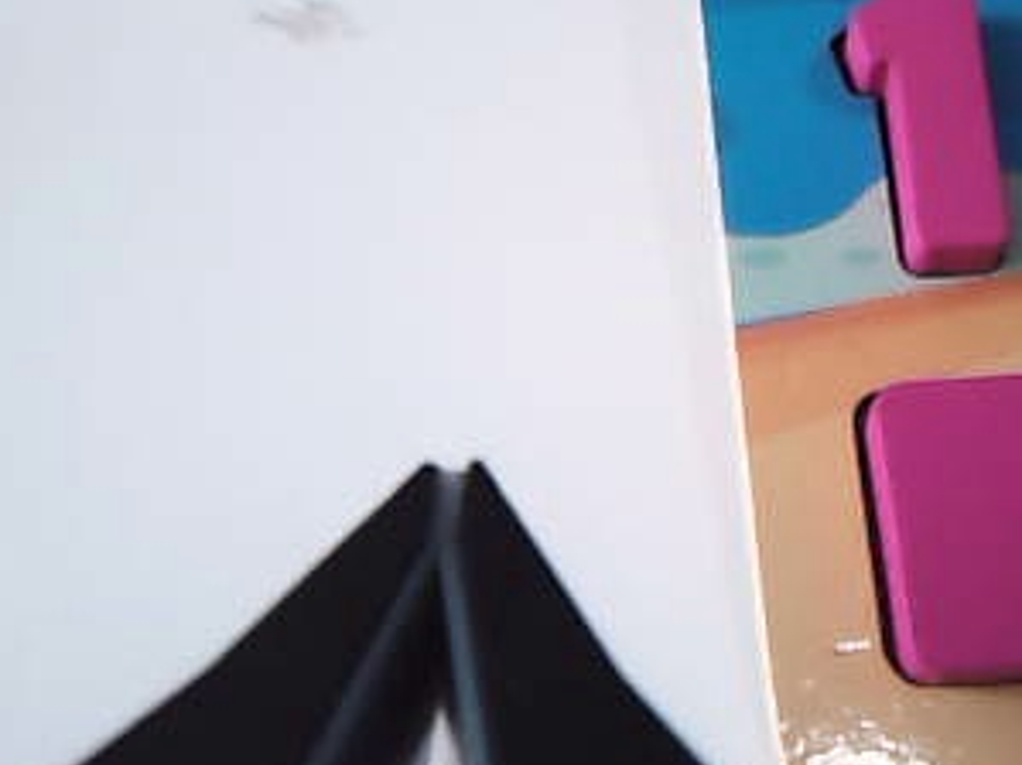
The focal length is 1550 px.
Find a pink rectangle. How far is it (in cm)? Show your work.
Location: (986, 527)
Endpoints: (964, 378), (1015, 681)
Size in pixels = √((1015 - 964)² + (681 - 378)²) = 307 px
Actual size ≈ 3.5 cm
Distance from the camera = focal length · actual size / size in pixels = 1550 · 3.5 / 307 = 17.7 cm
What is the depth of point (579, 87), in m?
0.28
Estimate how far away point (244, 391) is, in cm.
23.4
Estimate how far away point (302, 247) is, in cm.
25.5
